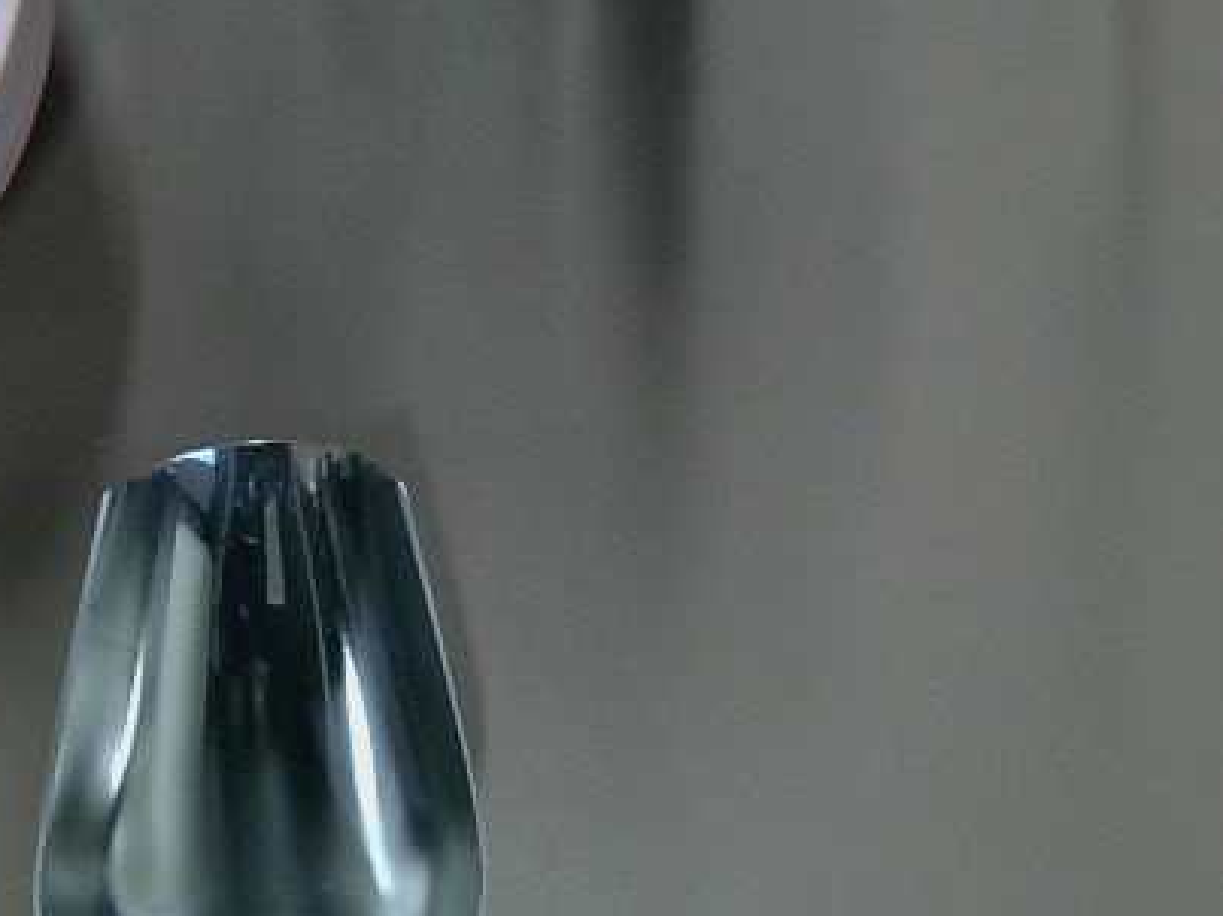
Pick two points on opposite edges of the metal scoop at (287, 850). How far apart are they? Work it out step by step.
Real span ~ 9.7 cm
Edges: (40, 850), (481, 850)
Apparent span = 481 - 40 = 441 px
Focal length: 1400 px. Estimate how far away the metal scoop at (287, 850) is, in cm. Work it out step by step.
Depth = focal length * real span / apparent span = 1400 * 9.7 / 441 = 30.8 cm
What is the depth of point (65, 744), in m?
0.310
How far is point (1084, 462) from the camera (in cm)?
33.4
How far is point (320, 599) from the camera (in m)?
0.322
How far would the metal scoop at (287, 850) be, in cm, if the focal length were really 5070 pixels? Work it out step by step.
Depth = focal length * real span / apparent span = 5070 * 9.7 / 441 = 111.5 cm
